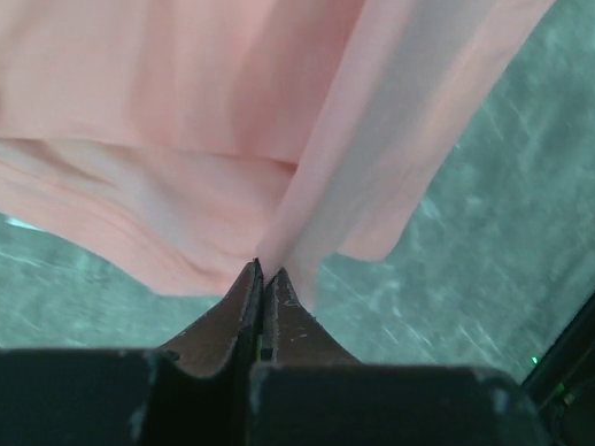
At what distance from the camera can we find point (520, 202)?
252mm

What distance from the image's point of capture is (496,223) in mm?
256

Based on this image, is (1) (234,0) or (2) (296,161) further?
(2) (296,161)

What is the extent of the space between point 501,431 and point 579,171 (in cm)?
26.3

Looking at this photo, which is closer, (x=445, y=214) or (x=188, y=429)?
(x=188, y=429)

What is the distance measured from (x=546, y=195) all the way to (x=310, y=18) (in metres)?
0.161

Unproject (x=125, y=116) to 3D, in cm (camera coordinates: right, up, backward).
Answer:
(-8.4, 5.2, -21.6)

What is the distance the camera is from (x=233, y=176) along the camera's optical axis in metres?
0.231

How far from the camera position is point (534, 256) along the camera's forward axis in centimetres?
26.6

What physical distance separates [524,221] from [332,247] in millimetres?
111

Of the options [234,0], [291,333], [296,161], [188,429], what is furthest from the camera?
[296,161]

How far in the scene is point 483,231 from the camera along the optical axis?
0.257 metres

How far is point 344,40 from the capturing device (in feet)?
0.698

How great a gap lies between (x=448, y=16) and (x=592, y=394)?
24.4 cm

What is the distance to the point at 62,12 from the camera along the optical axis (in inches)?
7.76

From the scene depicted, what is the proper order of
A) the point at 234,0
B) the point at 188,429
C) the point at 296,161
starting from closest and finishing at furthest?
1. the point at 188,429
2. the point at 234,0
3. the point at 296,161

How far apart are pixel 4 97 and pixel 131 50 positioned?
6.5 centimetres

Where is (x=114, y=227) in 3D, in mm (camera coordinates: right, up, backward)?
(-97, -2, -235)

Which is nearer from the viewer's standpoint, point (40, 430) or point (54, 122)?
point (40, 430)

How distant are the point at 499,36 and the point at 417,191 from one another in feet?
0.271

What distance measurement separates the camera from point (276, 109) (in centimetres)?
22.1

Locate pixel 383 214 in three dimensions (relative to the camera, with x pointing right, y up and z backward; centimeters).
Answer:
(4.5, 0.5, -24.0)

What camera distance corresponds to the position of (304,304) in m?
0.261
